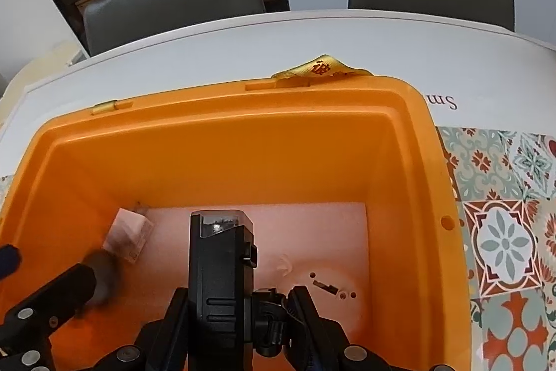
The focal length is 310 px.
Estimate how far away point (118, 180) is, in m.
0.263
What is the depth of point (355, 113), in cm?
16.9
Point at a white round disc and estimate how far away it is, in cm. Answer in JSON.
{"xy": [328, 288], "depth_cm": 20.9}
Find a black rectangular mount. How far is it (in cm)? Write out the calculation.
Location: (221, 303)
Edges: (187, 303), (252, 305)
Apparent span = √((252 − 187)² + (305 − 303)²) = 65 px
Physical span ≈ 2.2 cm
Distance from the camera = focal length × physical span / apparent span = 310 × 2.2 / 65 = 10.5 cm
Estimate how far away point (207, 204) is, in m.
0.296
